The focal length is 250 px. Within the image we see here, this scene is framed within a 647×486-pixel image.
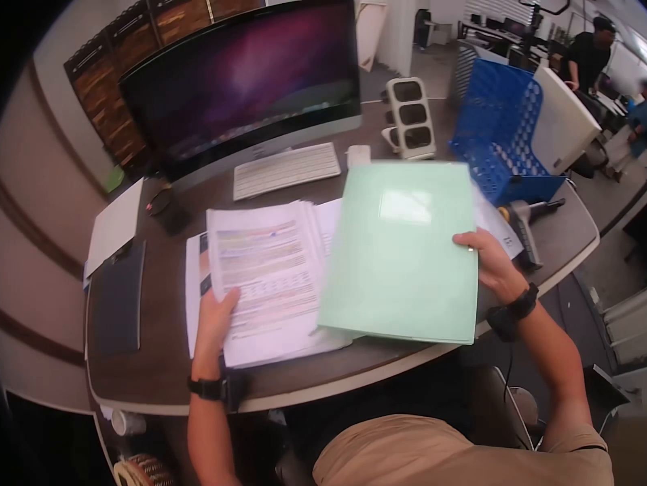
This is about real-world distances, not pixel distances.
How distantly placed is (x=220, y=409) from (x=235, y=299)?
0.206 metres

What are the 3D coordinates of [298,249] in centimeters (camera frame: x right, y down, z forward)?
(-5.0, 1.2, 48.2)

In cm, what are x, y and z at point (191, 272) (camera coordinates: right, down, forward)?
(-30.9, 6.4, 51.6)

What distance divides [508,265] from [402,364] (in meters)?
0.249

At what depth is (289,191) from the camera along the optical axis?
63.1 centimetres

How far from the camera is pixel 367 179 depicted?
464mm

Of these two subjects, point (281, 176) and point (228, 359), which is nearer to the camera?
point (228, 359)

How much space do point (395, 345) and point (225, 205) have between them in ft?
1.711

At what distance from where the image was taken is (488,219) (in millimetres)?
495

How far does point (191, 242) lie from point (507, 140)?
897 millimetres

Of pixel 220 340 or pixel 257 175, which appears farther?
pixel 257 175

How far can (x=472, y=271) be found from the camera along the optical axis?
13.04 inches

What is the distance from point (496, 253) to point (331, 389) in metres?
0.357

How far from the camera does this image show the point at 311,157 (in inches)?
25.43

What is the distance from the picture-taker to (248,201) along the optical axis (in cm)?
62.5

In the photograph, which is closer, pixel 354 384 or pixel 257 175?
pixel 354 384

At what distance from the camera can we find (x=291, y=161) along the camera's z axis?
648mm

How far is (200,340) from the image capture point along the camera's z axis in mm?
359

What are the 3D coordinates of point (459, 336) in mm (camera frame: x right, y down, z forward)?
(196, 136, 304)

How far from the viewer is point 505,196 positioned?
17.51 inches

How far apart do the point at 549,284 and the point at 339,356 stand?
526 mm
